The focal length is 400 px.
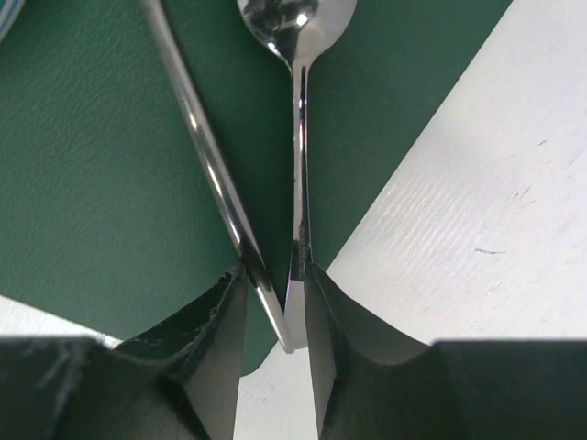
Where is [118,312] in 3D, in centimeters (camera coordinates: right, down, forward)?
(-7.1, 3.7, 15.7)

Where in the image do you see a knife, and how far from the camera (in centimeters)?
(196, 128), 12.9 centimeters

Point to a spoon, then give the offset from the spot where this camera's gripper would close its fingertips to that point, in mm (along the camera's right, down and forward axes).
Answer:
(298,28), offset (8, -76, -31)

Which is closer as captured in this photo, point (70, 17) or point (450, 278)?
point (70, 17)

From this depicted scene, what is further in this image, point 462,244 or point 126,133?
point 462,244

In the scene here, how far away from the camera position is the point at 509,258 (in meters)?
0.168

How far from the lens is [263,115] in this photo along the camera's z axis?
0.132 meters

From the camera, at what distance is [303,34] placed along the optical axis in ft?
0.389

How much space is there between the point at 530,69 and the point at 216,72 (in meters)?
0.106

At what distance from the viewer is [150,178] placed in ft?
0.450

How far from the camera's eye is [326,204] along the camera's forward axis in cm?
14.8

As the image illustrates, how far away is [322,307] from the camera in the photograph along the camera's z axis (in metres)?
0.101

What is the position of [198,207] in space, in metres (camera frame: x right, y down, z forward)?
(-0.035, -0.004, 0.143)

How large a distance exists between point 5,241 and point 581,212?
0.729 ft

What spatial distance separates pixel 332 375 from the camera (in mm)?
74

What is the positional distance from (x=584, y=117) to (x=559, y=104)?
0.47 inches

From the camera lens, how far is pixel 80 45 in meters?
0.118

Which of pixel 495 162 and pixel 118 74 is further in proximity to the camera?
pixel 495 162
